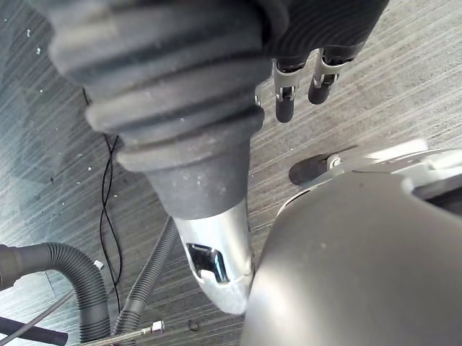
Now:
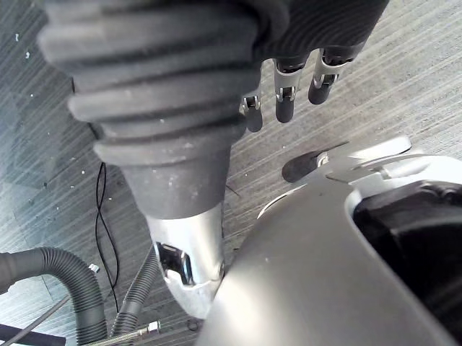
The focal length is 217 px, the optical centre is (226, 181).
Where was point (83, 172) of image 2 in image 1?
[89, 169]
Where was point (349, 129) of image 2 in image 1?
[358, 133]
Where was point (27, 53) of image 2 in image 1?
[38, 49]
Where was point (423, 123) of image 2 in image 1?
[434, 129]
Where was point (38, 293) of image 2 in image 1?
[41, 288]
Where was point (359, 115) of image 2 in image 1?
[369, 119]
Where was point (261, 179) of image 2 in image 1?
[268, 180]
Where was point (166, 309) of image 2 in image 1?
[167, 308]
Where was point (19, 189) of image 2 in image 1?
[25, 183]
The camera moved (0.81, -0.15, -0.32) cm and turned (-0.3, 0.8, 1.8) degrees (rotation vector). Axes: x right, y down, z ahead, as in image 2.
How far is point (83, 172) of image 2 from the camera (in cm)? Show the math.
Match in image 1: (89, 169)
Lens distortion: small
Without the rotation = (89, 169) rotated by (0.3, -0.8, -1.8) degrees = (84, 172)
Shift in x = 84 − 83 = 1 px, too small to triangulate
Depth ≈ 79.9 cm
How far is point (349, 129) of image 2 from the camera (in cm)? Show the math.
Match in image 1: (358, 133)
Lens distortion: small
Without the rotation = (358, 133) rotated by (0.3, -0.8, -1.8) degrees = (352, 128)
Shift in x = 352 − 349 = 3 px, too small to triangulate
Depth ≈ 55.9 cm
